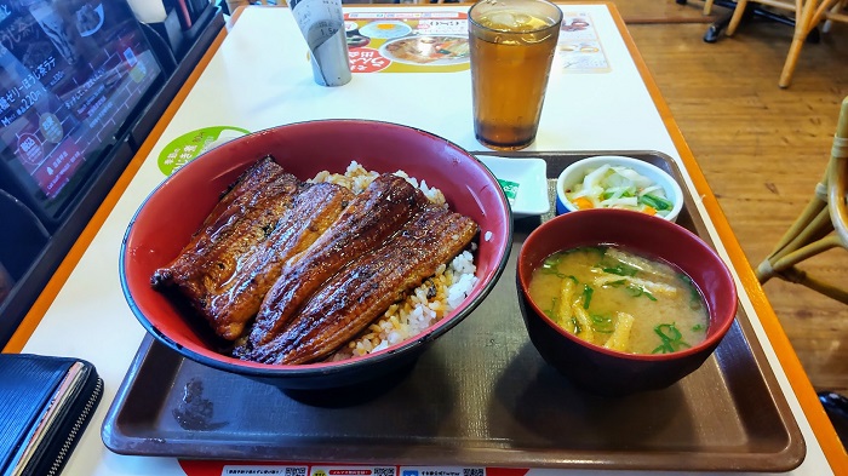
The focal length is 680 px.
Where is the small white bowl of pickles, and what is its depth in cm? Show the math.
Position in the image: (618, 187)
Opposite edges: (556, 181), (682, 193)
Size in the image = √((682 − 556)² + (193 − 181)²) = 127 px
Physical size ≈ 8.3 cm
Distance = focal length × physical size ÷ size in the image = 680 × 8.3 ÷ 127 = 44.4 cm
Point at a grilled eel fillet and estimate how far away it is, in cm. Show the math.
Position in the image: (368, 287)
Opposite edges: (267, 362), (465, 217)
Size in the image = √((465 − 267)² + (362 − 217)²) = 245 px
Physical size ≈ 12.5 cm
Distance = focal length × physical size ÷ size in the image = 680 × 12.5 ÷ 245 = 34.7 cm
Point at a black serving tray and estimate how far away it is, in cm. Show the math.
Position in the image: (475, 403)
Opposite edges: (107, 418), (780, 394)
Size in the image = √((780 − 107)² + (418 − 394)²) = 673 px
Physical size ≈ 33.3 cm
Distance = focal length × physical size ÷ size in the image = 680 × 33.3 ÷ 673 = 33.6 cm
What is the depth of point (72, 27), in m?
0.49
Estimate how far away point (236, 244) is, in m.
0.37
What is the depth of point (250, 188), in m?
0.39
